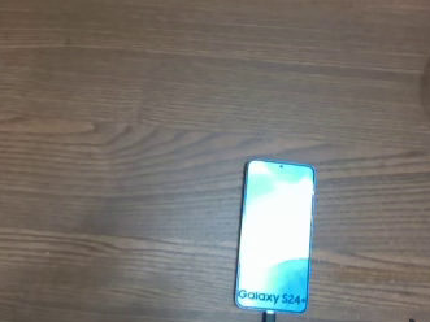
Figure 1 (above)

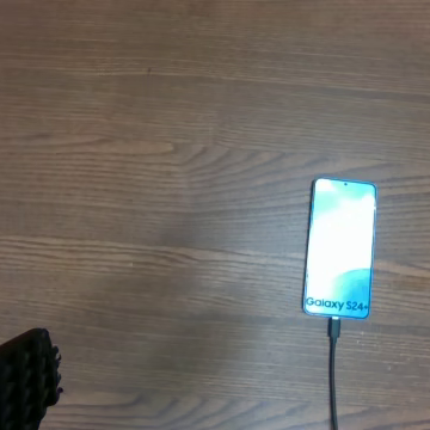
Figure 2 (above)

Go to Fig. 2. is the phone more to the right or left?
right
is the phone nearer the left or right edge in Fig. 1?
right
